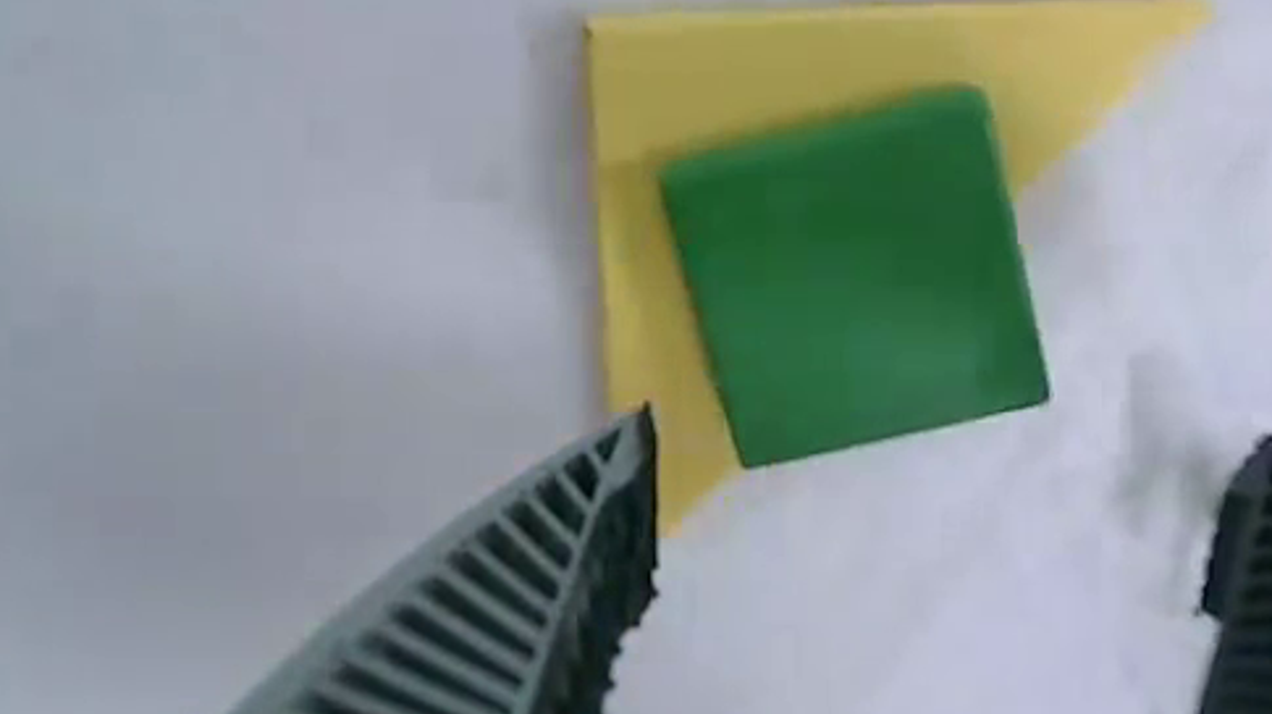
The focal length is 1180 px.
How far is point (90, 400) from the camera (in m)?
0.155
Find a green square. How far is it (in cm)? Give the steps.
Pixel: (853, 269)
Edges: (699, 311), (1016, 240)
Apparent span = √((1016 − 699)² + (311 − 240)²) = 325 px
Real span ≈ 3.8 cm
Distance = focal length × real span / apparent span = 1180 × 3.8 / 325 = 13.8 cm
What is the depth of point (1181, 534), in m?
0.151
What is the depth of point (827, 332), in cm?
14.1
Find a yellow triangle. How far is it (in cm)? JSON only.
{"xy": [751, 72], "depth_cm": 13.5}
